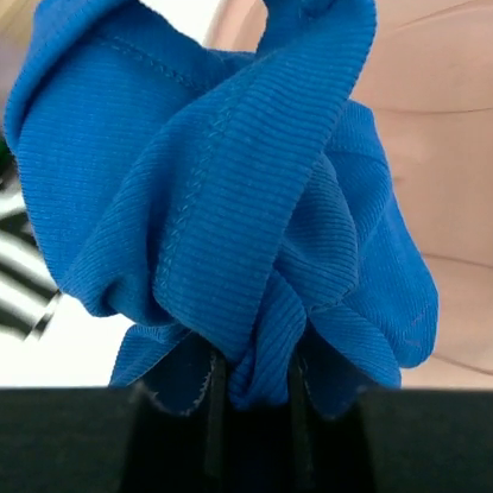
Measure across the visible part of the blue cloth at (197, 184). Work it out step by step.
Physical span ≈ 10.1 cm
Opposite edges: (32, 220), (380, 146)
Span in pixels = √((380 − 32)² + (220 − 146)²) = 356 px
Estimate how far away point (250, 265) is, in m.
0.091
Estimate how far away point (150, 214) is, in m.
0.097
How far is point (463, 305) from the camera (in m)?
0.437
